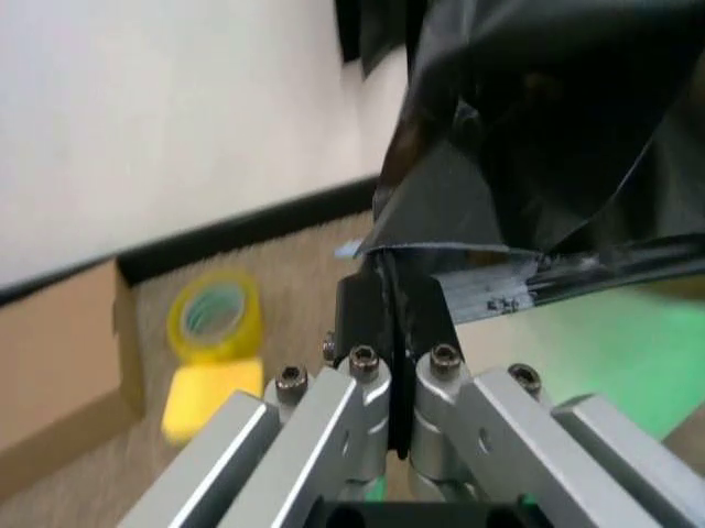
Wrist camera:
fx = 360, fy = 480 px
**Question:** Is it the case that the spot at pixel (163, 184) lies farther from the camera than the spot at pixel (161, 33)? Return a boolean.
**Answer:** True

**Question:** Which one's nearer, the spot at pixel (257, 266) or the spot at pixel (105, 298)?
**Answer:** The spot at pixel (105, 298)

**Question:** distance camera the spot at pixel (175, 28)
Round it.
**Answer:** 45 centimetres

